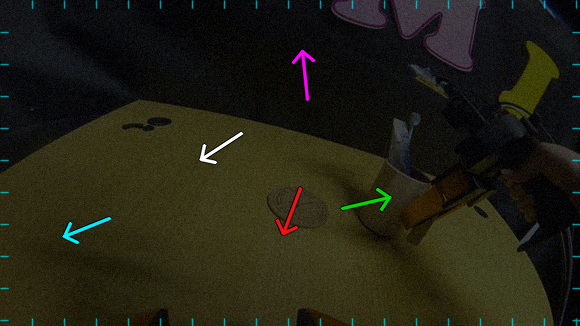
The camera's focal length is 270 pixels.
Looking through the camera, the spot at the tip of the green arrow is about thirty-four centimetres away.
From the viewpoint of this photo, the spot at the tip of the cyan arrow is nineteen centimetres away.
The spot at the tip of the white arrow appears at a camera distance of forty-one centimetres.
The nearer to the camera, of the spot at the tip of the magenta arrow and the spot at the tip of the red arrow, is the spot at the tip of the red arrow.
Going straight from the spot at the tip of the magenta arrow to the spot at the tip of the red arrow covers forty-two centimetres.
